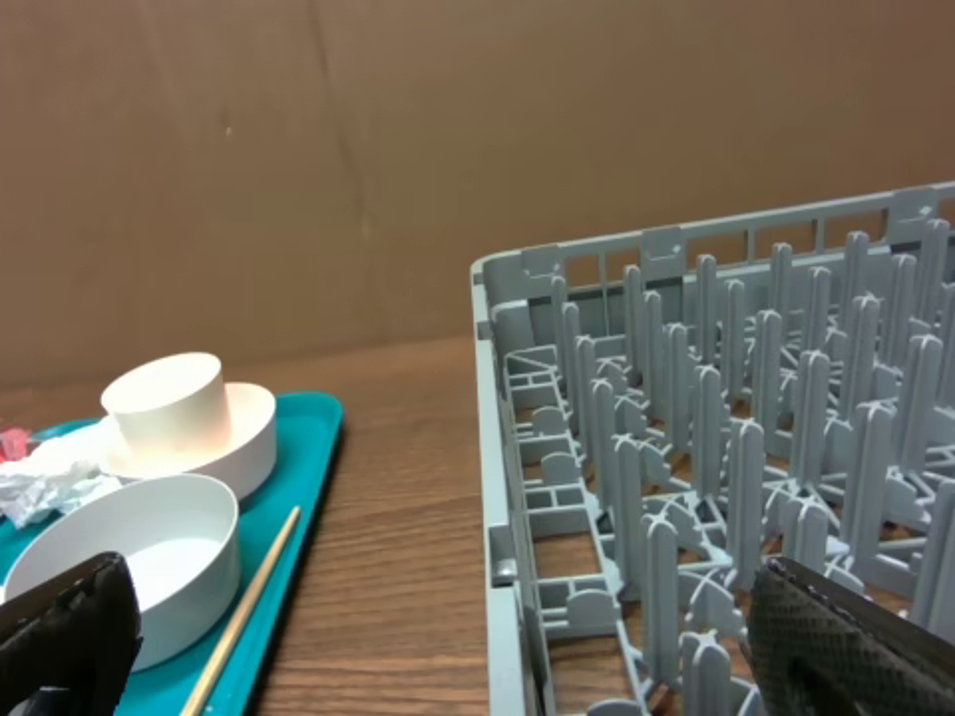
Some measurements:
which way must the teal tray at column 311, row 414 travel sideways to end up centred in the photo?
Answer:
right
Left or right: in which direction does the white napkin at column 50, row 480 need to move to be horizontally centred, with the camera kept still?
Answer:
right
